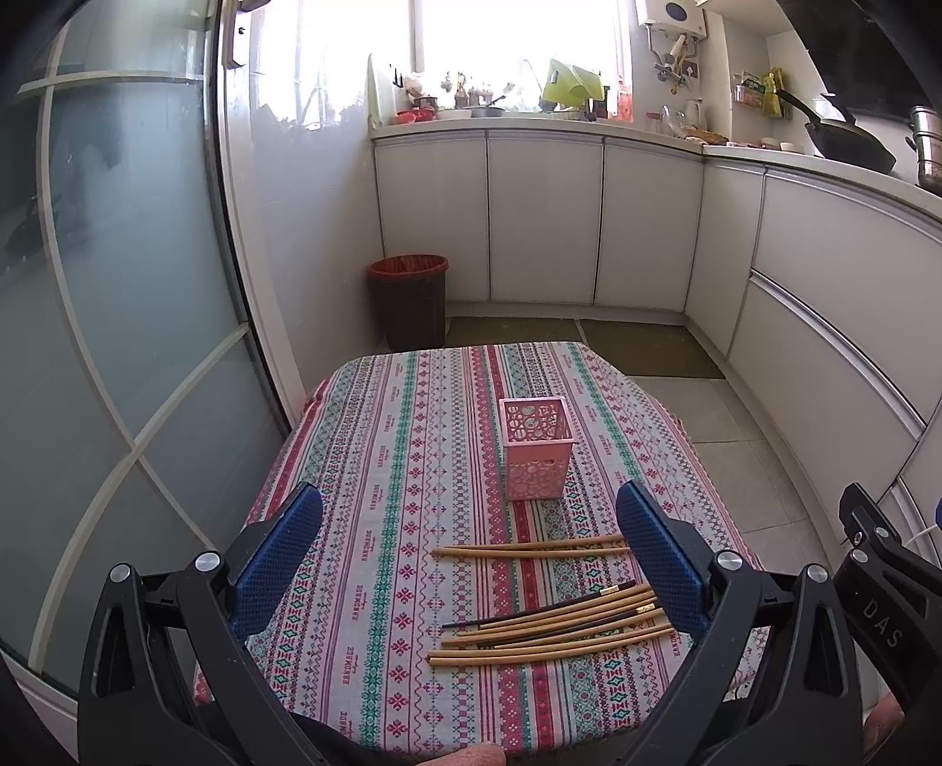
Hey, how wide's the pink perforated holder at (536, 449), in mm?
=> About 73 mm.
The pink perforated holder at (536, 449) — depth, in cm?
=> About 36.1 cm.
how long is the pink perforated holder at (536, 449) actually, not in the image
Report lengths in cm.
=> About 12.1 cm.
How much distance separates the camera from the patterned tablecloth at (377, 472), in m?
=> About 0.460 m.
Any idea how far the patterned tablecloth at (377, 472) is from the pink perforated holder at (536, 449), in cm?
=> About 21.9 cm.
